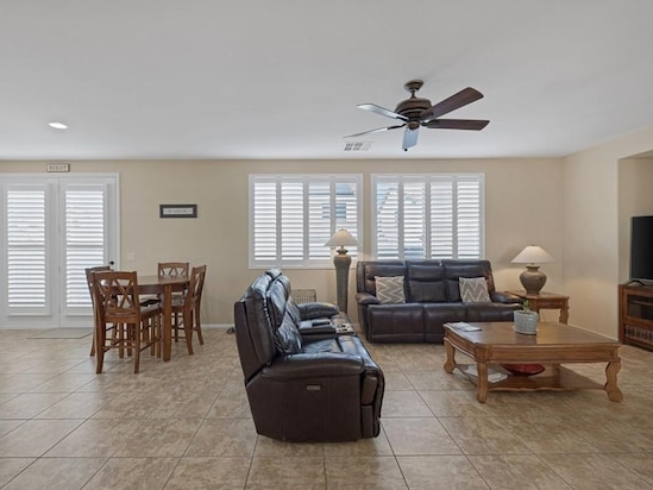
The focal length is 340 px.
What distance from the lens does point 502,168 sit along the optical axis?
18.7 feet

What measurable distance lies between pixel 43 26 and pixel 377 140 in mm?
3476

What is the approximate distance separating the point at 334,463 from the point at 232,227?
4.03 metres

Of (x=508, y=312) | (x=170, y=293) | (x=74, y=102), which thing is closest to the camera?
(x=74, y=102)

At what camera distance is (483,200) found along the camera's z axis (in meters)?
5.70

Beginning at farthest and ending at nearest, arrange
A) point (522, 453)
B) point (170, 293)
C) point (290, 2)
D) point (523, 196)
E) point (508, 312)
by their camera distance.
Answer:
point (523, 196) → point (508, 312) → point (170, 293) → point (522, 453) → point (290, 2)

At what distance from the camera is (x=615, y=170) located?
4.75 metres

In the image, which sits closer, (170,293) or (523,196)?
(170,293)

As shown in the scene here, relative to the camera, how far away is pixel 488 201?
5697 mm

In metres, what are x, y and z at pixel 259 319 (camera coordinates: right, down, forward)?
(-0.45, 0.49, 2.26)

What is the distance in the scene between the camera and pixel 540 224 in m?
5.72

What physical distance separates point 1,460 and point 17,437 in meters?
0.29

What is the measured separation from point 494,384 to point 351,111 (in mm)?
2863

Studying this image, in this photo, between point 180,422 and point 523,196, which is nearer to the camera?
point 180,422

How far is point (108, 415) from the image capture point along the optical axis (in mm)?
2641

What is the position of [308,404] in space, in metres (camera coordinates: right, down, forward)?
(-0.12, 1.06, 2.27)

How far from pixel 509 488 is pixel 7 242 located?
6.97 meters

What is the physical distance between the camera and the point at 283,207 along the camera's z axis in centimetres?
551

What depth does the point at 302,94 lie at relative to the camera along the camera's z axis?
3.06 meters

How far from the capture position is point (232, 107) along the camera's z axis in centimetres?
333

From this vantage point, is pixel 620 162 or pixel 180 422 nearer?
pixel 180 422

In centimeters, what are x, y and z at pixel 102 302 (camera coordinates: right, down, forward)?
(-242, 62, 358)

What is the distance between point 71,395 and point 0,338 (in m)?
2.93
